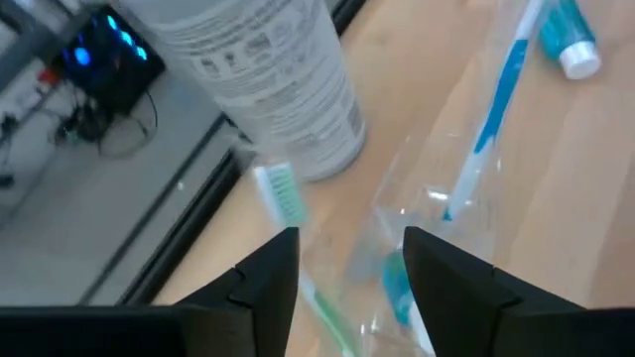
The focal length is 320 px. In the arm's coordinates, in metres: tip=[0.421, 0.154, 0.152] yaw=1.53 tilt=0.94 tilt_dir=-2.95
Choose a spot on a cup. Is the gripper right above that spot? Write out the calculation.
Cup: pixel (288, 89)
Where the gripper would land: (397, 313)
Error right in the picture: about -0.042 m
Error up in the picture: about 0.120 m
Picture right, in the arm's axes = (cos(yaw), sin(yaw)) = (cos(1.53), sin(1.53)) = (0.041, 0.999)
Picture up, in the arm's axes = (-sin(yaw), cos(yaw)) = (-0.999, 0.041)
Move = error right * picture right + error up * picture up = -0.042 * (0.041, 0.999) + 0.120 * (-0.999, 0.041) = (-0.122, -0.037) m
Goal = tip + move = (0.421, 0.154) + (-0.122, -0.037) = (0.299, 0.117) m
Length of the move = sqrt((-0.122)^2 + (-0.037)^2) = 0.127 m
Lined up (within 0.02 m)? 0.127 >= 0.02, so no
